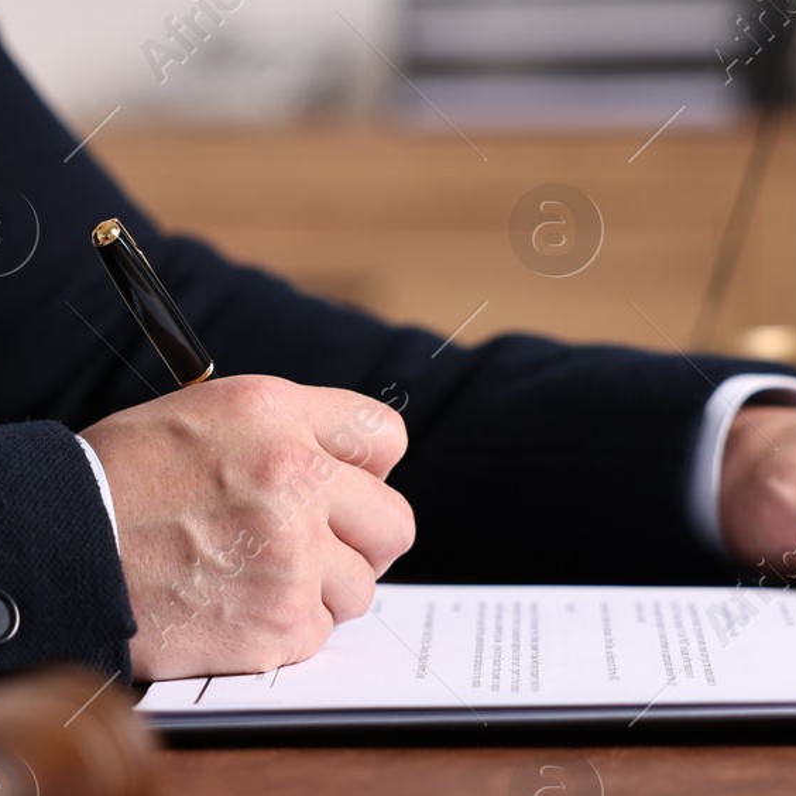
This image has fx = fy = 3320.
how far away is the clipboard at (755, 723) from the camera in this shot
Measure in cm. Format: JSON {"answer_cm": 77.3}
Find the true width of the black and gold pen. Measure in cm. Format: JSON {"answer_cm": 1.1}
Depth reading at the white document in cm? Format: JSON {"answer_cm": 82.2}
